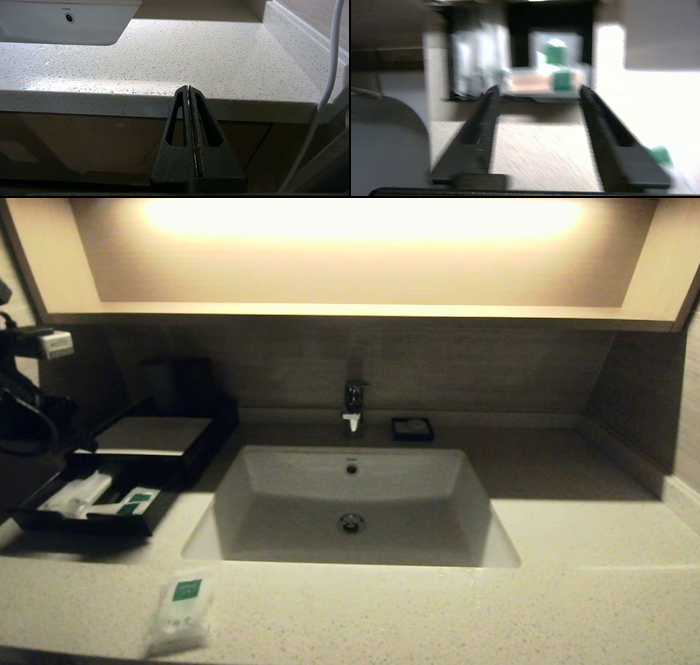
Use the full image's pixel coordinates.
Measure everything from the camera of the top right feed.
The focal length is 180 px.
### How far off is the spot at 673,18 from whoever took this picture? Reply in plain English.
The camera is 36.4 cm from the spot at 673,18.

### How far does the camera sit from the spot at 605,72? Reply in plain English.
Approximately 26.8 cm.

### How much distance separates the camera from the tray near 520,99? Reply in plain English.
That's 27.0 cm.

